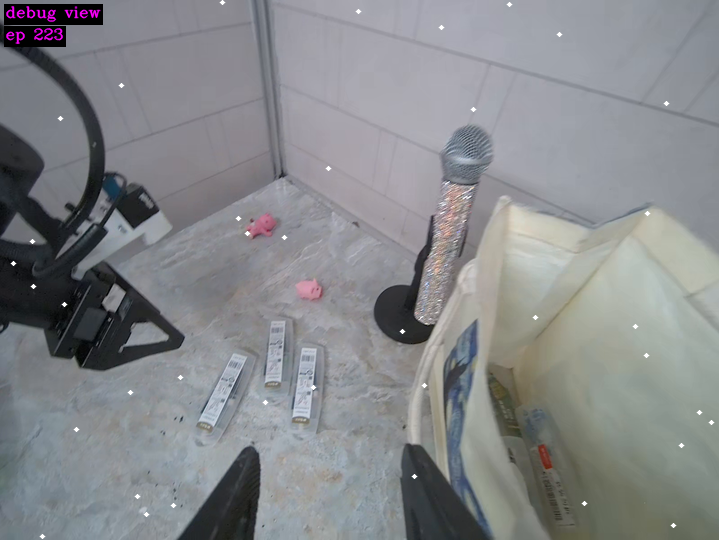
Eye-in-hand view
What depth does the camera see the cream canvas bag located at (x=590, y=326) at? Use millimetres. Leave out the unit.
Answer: 347
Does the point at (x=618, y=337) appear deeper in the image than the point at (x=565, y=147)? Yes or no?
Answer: No.
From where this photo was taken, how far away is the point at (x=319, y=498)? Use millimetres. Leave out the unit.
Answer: 366
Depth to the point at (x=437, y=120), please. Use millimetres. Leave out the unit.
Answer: 513
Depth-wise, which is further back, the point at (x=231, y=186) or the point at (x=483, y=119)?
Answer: point at (x=231, y=186)
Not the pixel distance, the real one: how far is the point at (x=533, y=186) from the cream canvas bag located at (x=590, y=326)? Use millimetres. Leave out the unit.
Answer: 213
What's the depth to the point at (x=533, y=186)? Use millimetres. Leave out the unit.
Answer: 474
